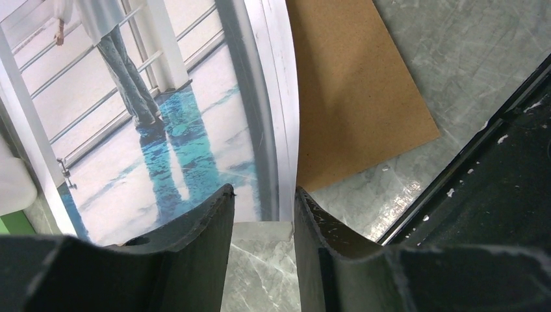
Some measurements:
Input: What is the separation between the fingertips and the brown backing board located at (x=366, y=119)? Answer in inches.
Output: Close to 2.9 in.
